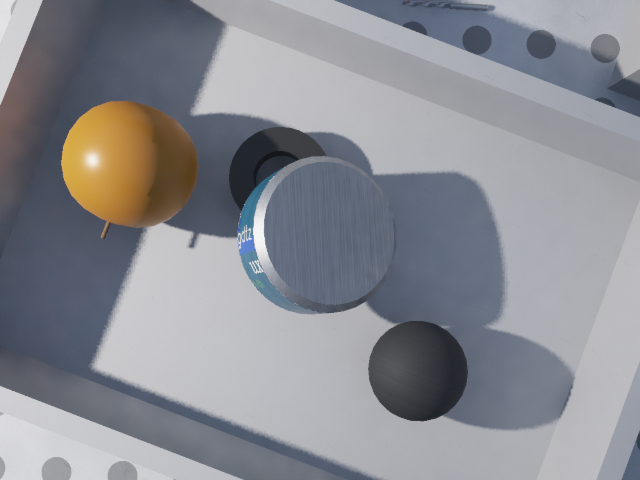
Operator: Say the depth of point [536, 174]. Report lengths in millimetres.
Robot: 441 mm.
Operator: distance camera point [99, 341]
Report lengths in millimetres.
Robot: 435 mm.
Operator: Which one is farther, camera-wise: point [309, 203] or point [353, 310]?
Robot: Point [353, 310].
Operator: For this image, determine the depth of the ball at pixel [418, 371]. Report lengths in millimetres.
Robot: 381 mm.
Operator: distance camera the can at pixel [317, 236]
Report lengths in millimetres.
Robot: 374 mm.
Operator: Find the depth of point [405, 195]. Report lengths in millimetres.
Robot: 440 mm.
